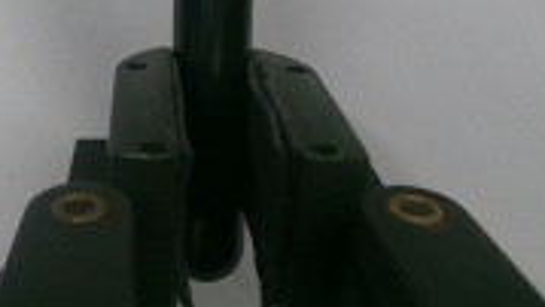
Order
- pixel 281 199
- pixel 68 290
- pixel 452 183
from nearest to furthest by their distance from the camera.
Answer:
pixel 68 290 < pixel 281 199 < pixel 452 183

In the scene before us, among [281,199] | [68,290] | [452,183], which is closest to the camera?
[68,290]

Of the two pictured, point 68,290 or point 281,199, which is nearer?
point 68,290

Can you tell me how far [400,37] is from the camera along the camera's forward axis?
144 millimetres

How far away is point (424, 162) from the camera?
0.139m

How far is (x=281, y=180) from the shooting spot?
0.249 ft

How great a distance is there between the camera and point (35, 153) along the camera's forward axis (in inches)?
4.82

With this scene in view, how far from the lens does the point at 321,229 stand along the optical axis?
7.6 cm

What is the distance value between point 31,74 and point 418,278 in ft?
0.299

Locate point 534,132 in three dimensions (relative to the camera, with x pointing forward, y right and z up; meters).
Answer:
(0.145, 0.052, 0.005)

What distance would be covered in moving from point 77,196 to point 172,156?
11 millimetres

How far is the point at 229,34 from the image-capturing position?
3.35 inches

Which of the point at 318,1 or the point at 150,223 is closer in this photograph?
the point at 150,223

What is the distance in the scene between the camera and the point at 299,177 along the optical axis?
0.238 ft

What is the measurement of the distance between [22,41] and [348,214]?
0.271ft

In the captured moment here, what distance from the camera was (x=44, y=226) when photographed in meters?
0.064

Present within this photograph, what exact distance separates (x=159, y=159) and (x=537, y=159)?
0.323 ft

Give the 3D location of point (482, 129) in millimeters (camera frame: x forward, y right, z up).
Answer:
(143, 41, 5)

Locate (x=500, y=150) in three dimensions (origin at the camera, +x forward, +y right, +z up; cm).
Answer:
(14.3, 4.5, 0.1)

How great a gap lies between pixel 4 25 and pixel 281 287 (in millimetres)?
83

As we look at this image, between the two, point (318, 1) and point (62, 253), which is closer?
point (62, 253)

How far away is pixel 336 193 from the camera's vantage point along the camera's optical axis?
74 millimetres

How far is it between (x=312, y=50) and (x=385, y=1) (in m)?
0.020
